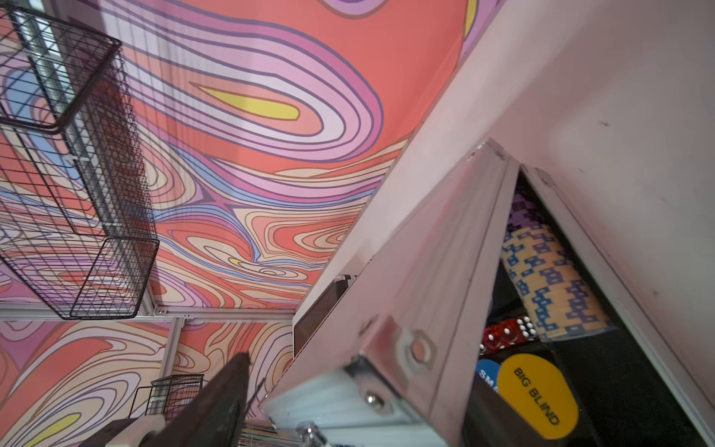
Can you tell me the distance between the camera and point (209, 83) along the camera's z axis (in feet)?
1.15

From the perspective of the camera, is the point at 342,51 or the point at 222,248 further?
the point at 222,248

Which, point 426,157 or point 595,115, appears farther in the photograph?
point 426,157

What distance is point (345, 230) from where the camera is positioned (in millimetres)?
631

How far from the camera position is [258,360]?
873mm

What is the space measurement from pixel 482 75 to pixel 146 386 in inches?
40.16

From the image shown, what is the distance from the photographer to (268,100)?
1.233 ft

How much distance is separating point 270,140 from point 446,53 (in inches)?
11.55

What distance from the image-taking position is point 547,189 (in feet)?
0.64

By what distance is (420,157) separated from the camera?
0.37 m

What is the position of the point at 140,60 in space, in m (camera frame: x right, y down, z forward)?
(-0.264, -0.196, 0.322)

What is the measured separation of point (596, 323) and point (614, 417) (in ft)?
0.21

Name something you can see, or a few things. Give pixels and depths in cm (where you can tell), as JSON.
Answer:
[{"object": "blue disc", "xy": [486, 377]}, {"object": "yellow disc", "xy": [537, 395], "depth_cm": 19.2}]

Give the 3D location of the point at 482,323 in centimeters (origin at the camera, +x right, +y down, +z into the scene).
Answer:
(5.2, 3.6, 9.5)

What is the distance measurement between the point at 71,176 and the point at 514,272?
23.92 inches

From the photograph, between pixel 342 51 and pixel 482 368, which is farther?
pixel 342 51

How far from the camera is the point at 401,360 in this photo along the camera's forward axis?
76 mm

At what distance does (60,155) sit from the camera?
36.5 centimetres
